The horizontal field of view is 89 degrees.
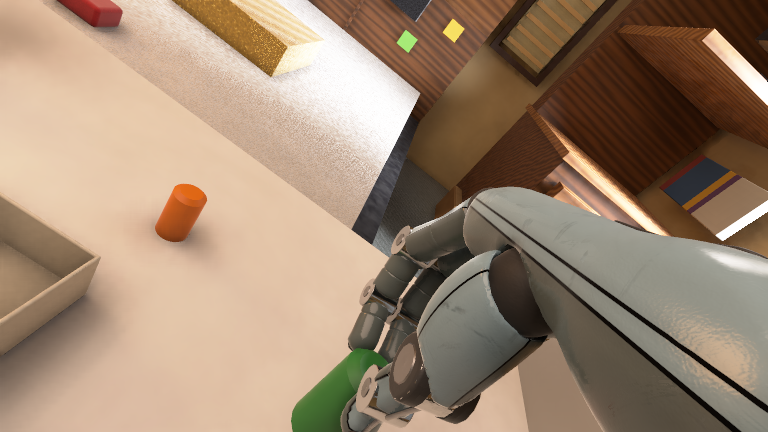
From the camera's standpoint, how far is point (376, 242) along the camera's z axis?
6.620 feet

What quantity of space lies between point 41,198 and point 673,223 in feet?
9.121

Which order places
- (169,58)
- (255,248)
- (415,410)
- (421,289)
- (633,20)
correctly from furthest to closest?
(633,20), (169,58), (255,248), (421,289), (415,410)

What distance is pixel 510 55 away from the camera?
9.071 feet

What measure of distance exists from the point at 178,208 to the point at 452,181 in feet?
9.883

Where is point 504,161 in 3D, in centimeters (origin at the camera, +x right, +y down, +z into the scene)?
(73.6, -33.3, 239.2)

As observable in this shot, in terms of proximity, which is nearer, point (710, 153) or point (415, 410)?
point (415, 410)

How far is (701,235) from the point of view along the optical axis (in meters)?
2.075

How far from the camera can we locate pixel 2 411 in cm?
22.5

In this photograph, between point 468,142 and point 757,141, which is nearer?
point 757,141

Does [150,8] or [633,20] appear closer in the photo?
[150,8]

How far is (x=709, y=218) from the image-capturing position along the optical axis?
6.060 ft

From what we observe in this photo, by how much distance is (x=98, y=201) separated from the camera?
1.171 feet

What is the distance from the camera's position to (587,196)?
5.859 feet

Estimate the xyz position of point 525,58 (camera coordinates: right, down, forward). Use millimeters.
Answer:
(982, -1093, 2717)

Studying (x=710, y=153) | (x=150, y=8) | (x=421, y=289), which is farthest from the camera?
(x=710, y=153)

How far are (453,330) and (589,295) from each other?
45mm

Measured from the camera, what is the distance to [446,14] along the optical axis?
8.168ft

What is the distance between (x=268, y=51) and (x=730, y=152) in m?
2.579

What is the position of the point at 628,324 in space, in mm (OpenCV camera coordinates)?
(39, 17, 62)

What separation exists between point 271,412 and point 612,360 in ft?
1.045

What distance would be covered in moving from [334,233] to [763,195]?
6.757 feet

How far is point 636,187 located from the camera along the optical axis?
2594 millimetres
